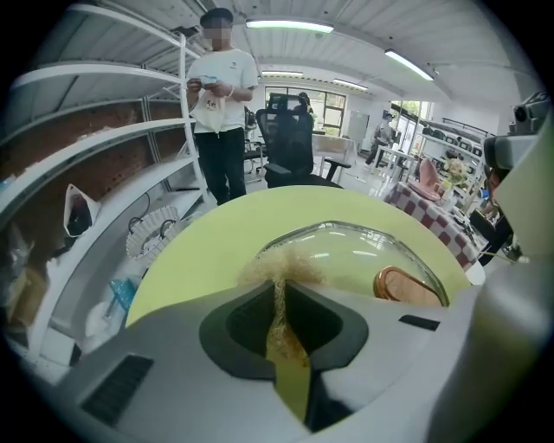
Give the 3D distance separating the spot at pixel (237, 233) and the spot at pixel (190, 222).
=> About 124.4 cm.
Give me the depth of the spot at pixel (331, 169).
=> About 104.1 cm.
Where along the depth axis is the spot at pixel (190, 222), counting from the camera?
=> About 115.8 cm.
ok so the spot at pixel (250, 182) and the spot at pixel (190, 150), which one is further away from the camera in this shot
=> The spot at pixel (250, 182).
From the camera's point of view, is the spot at pixel (344, 114) more than 1100 cm away? True or false?
=> False.
